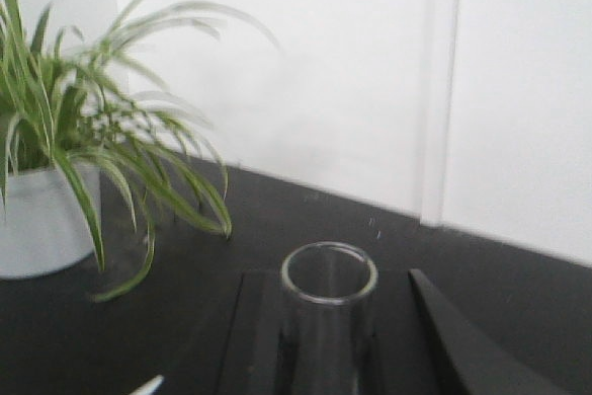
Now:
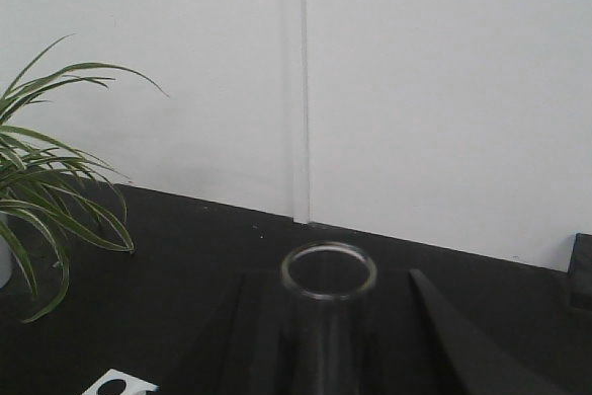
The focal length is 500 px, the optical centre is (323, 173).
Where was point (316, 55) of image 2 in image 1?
[472, 6]
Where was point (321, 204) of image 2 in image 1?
[458, 203]
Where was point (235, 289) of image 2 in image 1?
on the gripper
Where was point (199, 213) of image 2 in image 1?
[308, 201]
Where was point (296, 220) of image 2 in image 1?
[423, 221]
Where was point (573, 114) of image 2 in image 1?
out of view
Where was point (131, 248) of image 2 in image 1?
[227, 232]
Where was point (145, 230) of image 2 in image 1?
[246, 213]
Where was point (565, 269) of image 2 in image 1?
out of view
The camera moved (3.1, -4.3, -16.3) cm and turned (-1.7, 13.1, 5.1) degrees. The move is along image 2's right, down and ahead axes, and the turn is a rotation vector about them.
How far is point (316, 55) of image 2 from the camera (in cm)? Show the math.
Same point in image 1: (472, 6)
Lens distortion: small
Without the rotation = (472, 6) rotated by (1.7, -13.1, -5.1) degrees = (339, -11)
Parallax in y = -11 - 55 = -66 px
Pixels from centre = -11 - 173 = -184 px
Depth = (focal length * move down - pixels from centre * move ahead) / parallax = (500 * (-4.3) - (-184) * (-16.3)) / (-66) = (-2150 - 2999.2) / (-66) = -5149.2 / (-66) = 78.0 cm
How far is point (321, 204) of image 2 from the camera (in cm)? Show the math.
Same point in image 1: (458, 203)
Lens distortion: small
Without the rotation = (458, 203) rotated by (1.7, -13.1, -5.1) degrees = (342, 181)
Parallax in y = 181 - 204 = -23 px
Pixels from centre = 181 - 173 = 8 px
Depth = (focal length * move down - pixels from centre * move ahead) / parallax = (500 * (-4.3) - 8 * (-16.3)) / (-23) = (-2150 - (-130.4)) / (-23) = -2019.6 / (-23) = 87.8 cm
